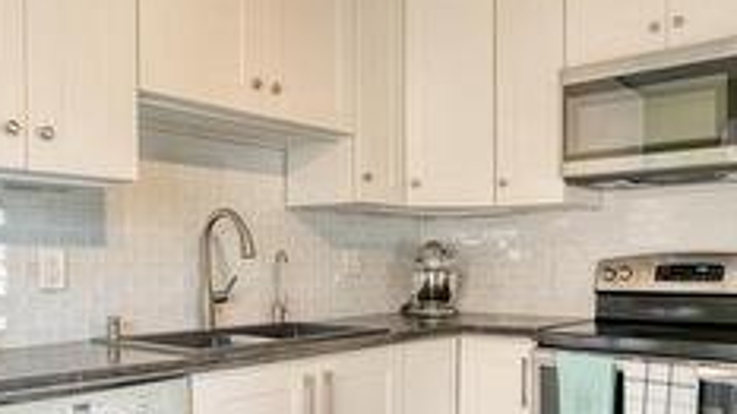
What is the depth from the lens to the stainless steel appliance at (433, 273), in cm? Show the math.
Opposite edges: (430, 239), (430, 318)
Real size across the line of sight ≈ 36.8 cm
Size in the image = 318 − 239 = 79 px
Focal length ≈ 670 px
Depth = focal length × real size / size in the image = 670 × 36.8 / 79 = 312.1 cm
